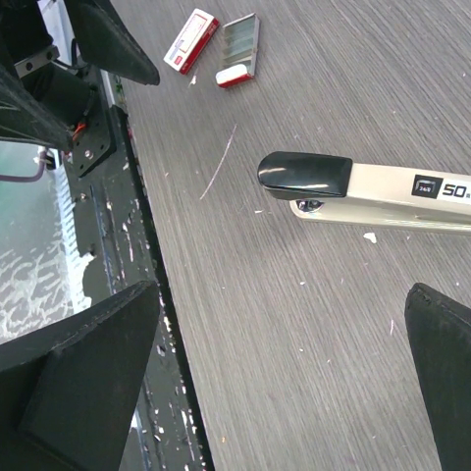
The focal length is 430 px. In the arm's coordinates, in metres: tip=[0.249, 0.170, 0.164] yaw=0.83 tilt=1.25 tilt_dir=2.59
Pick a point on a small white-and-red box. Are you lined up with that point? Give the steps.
Small white-and-red box: at (201, 25)
Where the gripper would land if lowered vertically: (399, 333)
Error right in the image ≈ -0.178 m
Error up in the image ≈ 0.333 m
Image right, in the arm's axes = (cos(yaw), sin(yaw)) = (cos(0.83), sin(0.83)) = (0.675, 0.738)
Image up, in the arm's axes = (-sin(yaw), cos(yaw)) = (-0.738, 0.675)
Move = error right · image right + error up · image up = -0.178 · (0.675, 0.738) + 0.333 · (-0.738, 0.675) = (-0.366, 0.093) m
Target = tip + move = (0.249, 0.170) + (-0.366, 0.093) = (-0.117, 0.263) m
Length of the move = √((-0.366)² + 0.093²) = 0.378 m
Lined up (within 0.02 m)? 0.378 ≥ 0.02, so no
